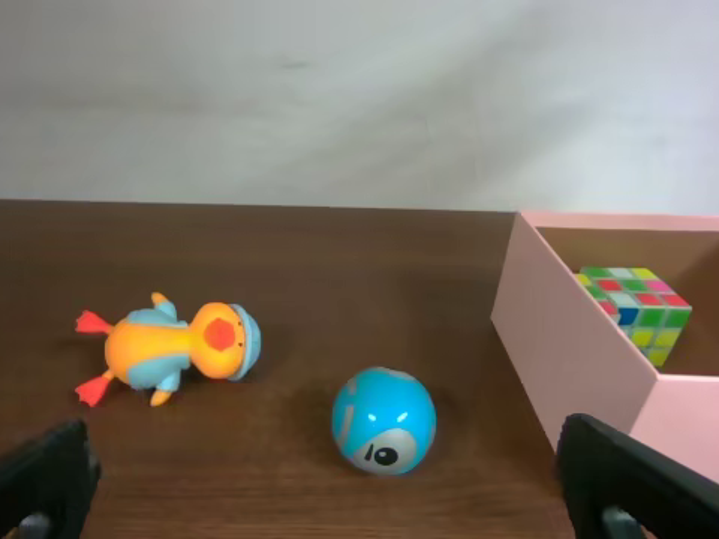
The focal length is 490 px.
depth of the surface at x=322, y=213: 60.6 centimeters.
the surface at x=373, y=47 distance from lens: 53.3 centimeters.
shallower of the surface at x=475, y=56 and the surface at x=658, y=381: The surface at x=658, y=381.
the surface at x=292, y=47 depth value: 52.7 centimeters.
